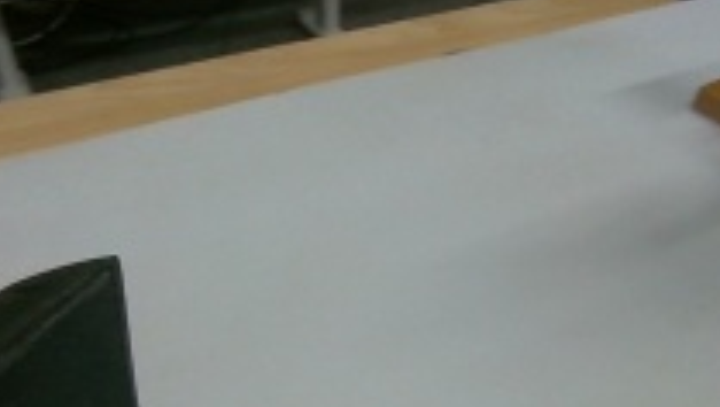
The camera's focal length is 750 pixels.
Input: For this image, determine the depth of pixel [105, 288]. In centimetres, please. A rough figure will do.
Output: It's roughly 8 centimetres from the lens.
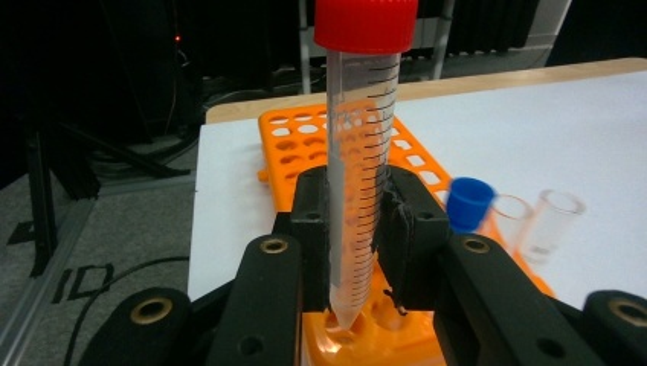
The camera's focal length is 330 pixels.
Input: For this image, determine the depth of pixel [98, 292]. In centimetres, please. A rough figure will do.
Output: It's roughly 93 centimetres from the lens.
